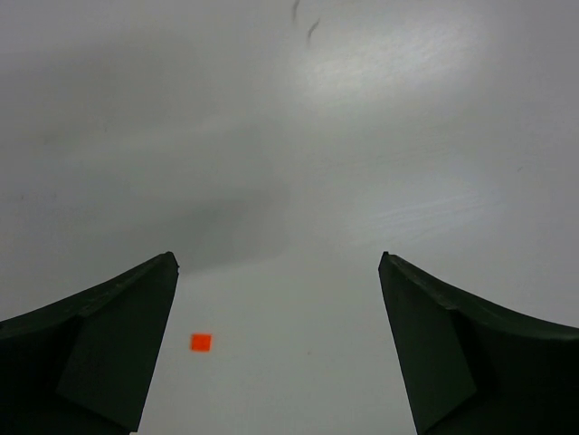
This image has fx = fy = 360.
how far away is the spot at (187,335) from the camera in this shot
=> 29.5 cm
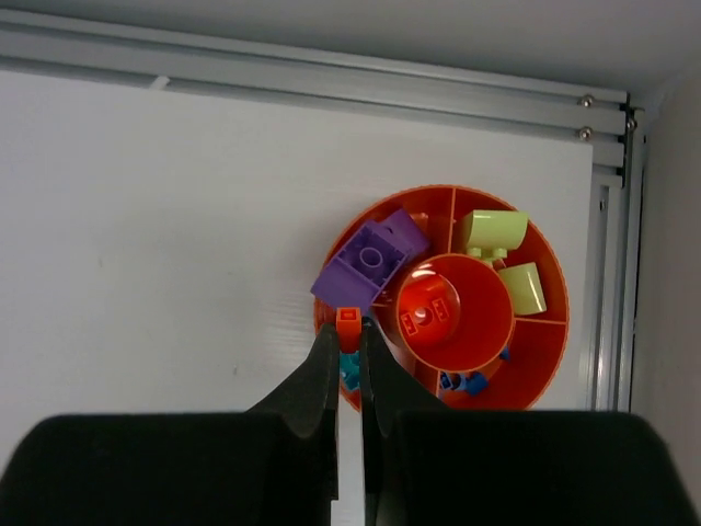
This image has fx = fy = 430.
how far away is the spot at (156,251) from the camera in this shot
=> 33.3 cm
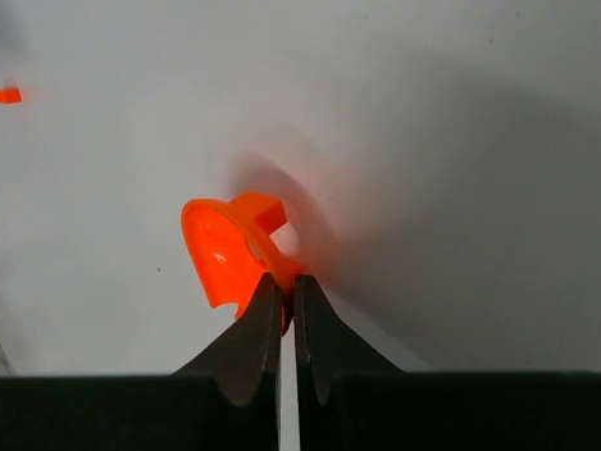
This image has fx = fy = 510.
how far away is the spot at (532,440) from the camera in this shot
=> 3.2 cm
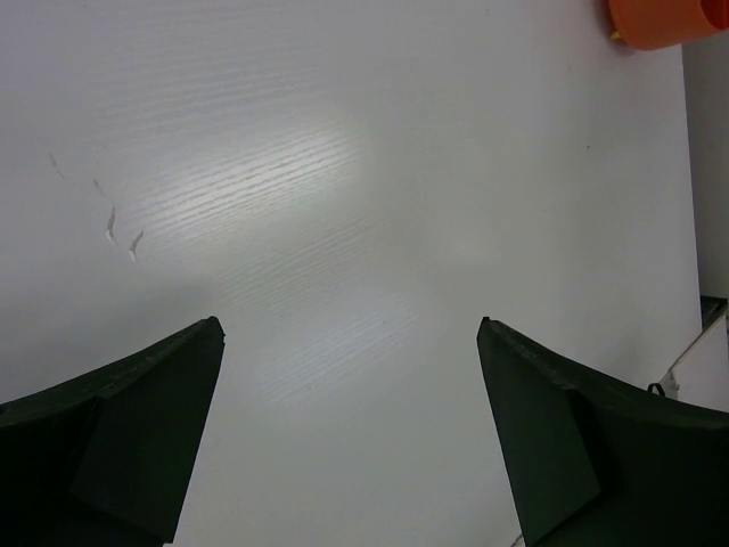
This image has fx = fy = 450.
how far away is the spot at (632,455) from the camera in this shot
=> 6.5 cm
